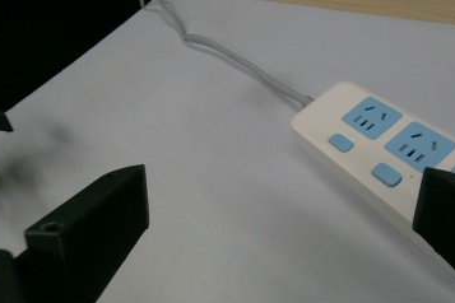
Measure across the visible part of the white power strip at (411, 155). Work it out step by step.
True size ≈ 7.3 cm
Opposite edges: (371, 205), (434, 127)
Apparent size = √((434 − 371)² + (205 − 127)²) = 100 px
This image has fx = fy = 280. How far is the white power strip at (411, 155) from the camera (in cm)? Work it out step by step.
Distance = focal length × true size ÷ apparent size = 280 × 7.3 ÷ 100 = 20.4 cm
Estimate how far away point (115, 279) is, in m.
0.24
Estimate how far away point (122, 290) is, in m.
0.23
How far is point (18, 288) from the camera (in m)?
0.05
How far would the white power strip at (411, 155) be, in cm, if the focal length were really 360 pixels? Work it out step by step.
Distance = focal length × true size ÷ apparent size = 360 × 7.3 ÷ 100 = 26.3 cm
